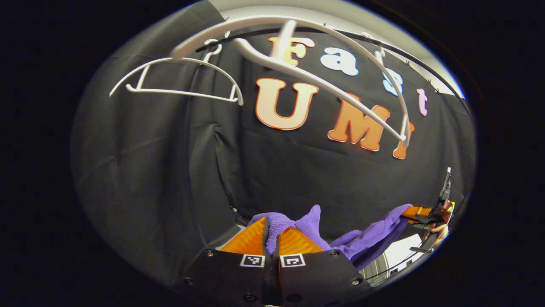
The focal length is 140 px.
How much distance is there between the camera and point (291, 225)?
0.115m

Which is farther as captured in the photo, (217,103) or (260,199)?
(260,199)

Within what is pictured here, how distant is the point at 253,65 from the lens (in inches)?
27.20

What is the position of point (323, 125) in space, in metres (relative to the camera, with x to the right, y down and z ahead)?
(0.284, -0.189, 0.693)

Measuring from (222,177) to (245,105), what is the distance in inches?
23.32

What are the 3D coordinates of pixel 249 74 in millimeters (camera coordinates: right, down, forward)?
(-140, -585, 721)

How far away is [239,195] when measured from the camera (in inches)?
42.95

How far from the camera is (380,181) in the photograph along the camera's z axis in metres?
0.681

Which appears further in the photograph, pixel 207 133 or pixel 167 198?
pixel 207 133

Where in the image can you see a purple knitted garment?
(365, 239)

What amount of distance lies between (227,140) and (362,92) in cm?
94.2

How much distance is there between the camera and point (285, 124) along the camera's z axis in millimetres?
757

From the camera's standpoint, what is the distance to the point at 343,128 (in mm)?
662

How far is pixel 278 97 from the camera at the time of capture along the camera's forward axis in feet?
2.366

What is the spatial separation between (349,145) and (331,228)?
81.6cm

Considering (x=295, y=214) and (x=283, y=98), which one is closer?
(x=283, y=98)

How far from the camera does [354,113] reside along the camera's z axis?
0.611 meters

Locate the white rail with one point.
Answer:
[314, 24]

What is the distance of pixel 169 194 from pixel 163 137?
313 millimetres
